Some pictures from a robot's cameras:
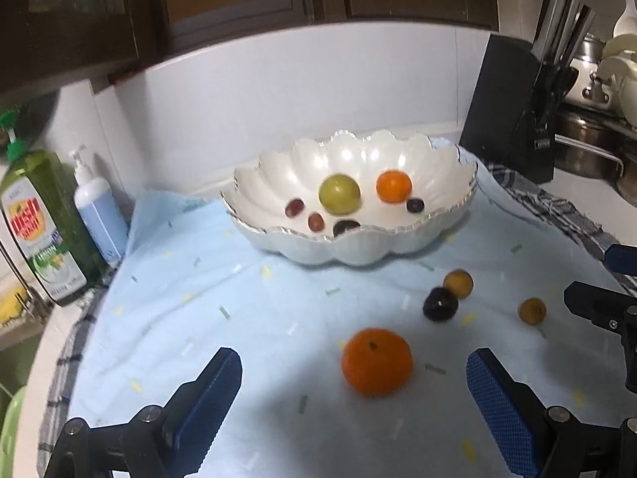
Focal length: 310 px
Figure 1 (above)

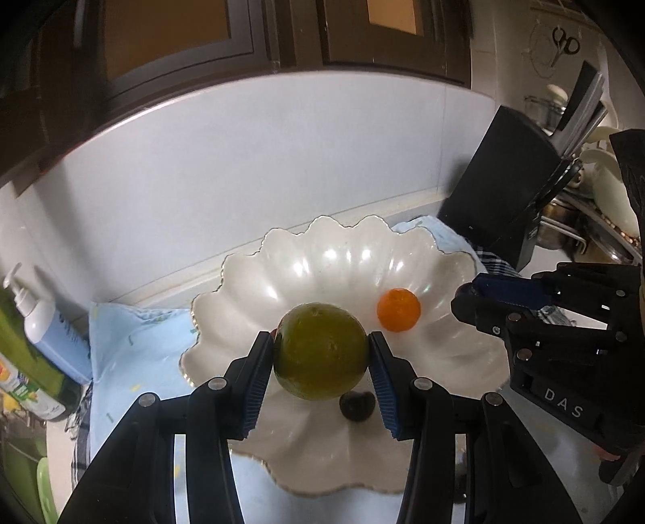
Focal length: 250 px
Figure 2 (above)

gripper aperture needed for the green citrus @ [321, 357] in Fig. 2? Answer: around 1.6 in
